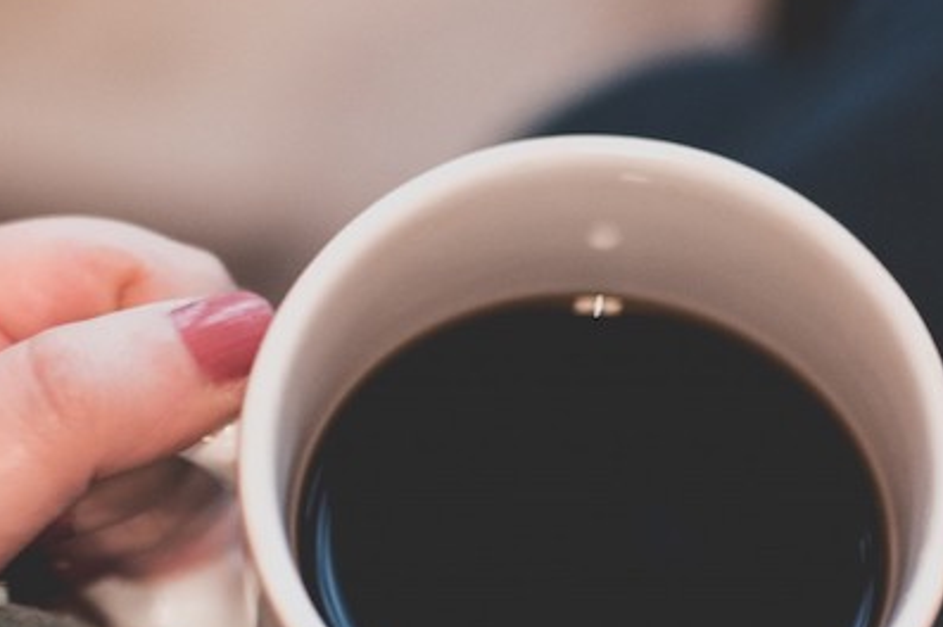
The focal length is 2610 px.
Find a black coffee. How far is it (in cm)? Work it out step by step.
Pixel: (595, 537)
Edge pixels: (305, 490), (880, 580)
Size in pixels = √((880 − 305)² + (580 − 490)²) = 582 px
True size ≈ 7.6 cm
Depth = focal length × true size / size in pixels = 2610 × 7.6 / 582 = 34.1 cm
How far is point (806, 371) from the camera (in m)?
0.340
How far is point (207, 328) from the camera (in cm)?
31.4
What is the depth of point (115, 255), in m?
0.342
